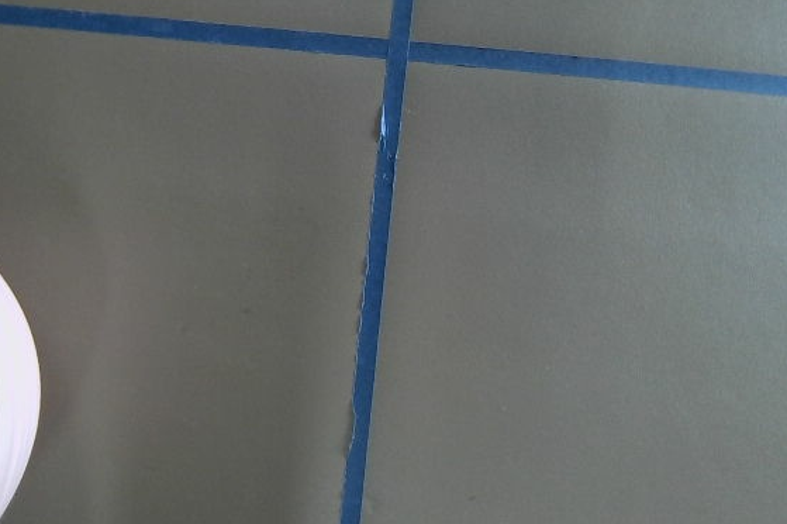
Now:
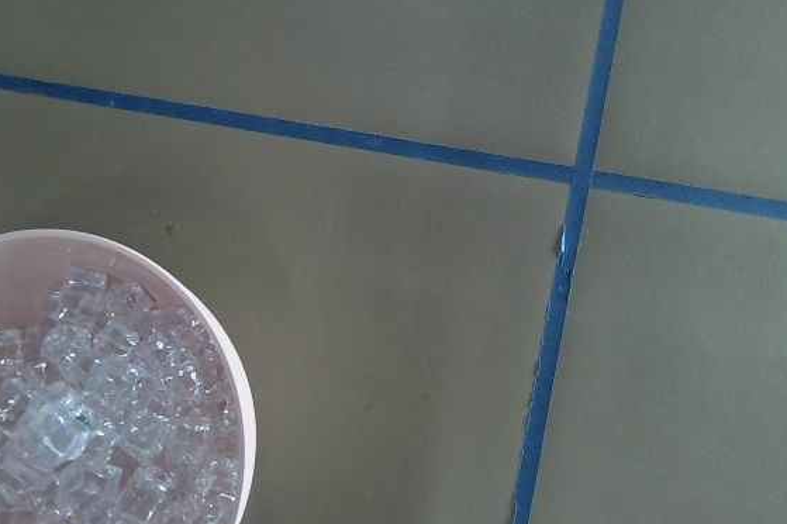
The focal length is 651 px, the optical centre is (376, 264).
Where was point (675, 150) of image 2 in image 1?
[495, 11]
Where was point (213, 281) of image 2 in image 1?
out of view
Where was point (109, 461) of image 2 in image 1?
out of view
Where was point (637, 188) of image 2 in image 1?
[457, 57]
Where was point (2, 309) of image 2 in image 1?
out of view
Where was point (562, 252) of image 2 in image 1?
[383, 136]
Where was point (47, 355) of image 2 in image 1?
out of view
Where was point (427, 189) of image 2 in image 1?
[228, 77]
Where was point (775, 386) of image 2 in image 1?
[612, 258]
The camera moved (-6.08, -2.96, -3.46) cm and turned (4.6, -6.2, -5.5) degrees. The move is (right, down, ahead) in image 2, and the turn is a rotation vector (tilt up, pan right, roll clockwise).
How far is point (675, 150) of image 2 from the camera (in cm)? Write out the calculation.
In image 1: (495, 11)
Lens distortion: small
Corrected for the turn = (495, 11) rotated by (-4.6, 6.2, 5.5) degrees = (587, 79)
Shift in x = 587 - 675 = -88 px
Pixels from centre = 587 - 376 = 211 px
Depth = (focal length * move right - pixels from centre * move ahead) / shift = (651 * (-6.08) - 211 * (-3.46)) / (-88) = (-3958.08 - (-730.06)) / (-88) = -3228.02 / (-88) = 36.7 cm
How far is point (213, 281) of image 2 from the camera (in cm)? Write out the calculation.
In image 1: out of view, so can't triangulate
Depth by eye: about 39.1 cm
